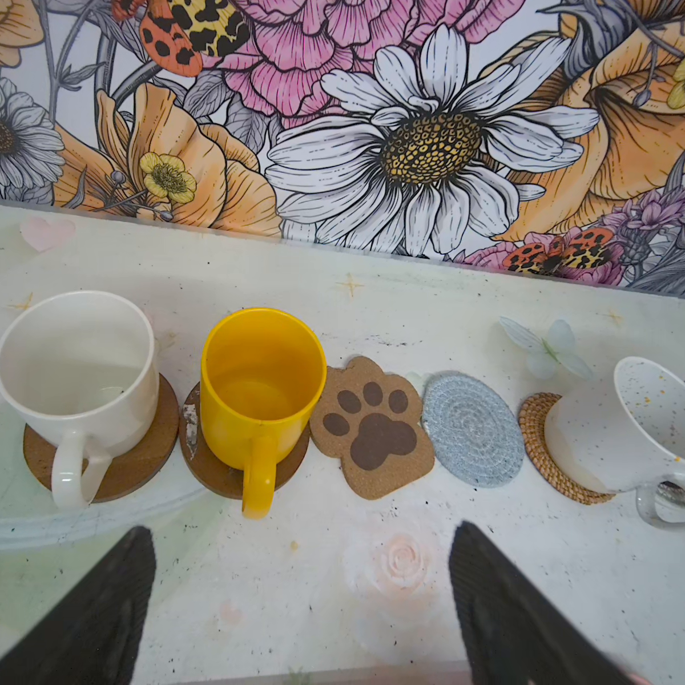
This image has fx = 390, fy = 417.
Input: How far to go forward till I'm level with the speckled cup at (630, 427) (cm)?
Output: 16.9 cm
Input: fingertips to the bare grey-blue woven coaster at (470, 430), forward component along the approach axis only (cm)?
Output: 23.1 cm
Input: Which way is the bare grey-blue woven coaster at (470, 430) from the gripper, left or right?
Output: Right
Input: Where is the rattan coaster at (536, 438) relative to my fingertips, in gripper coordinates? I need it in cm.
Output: 23.5 cm to the right, 17.5 cm down, 23.4 cm forward
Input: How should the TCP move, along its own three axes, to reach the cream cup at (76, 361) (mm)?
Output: 159 mm to the left, 53 mm down, 176 mm forward
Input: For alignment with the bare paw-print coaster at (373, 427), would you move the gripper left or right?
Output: Right
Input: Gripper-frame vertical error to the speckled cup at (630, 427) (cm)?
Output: 10.8 cm down
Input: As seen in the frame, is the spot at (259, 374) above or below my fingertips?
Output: Above
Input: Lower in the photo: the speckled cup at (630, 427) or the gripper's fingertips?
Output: The gripper's fingertips
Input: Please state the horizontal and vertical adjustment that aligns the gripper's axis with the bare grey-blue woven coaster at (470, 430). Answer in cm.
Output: 16.5 cm to the right, 16.1 cm down
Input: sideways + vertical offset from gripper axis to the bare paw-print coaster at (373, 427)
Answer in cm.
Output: 6.7 cm to the right, 14.5 cm down
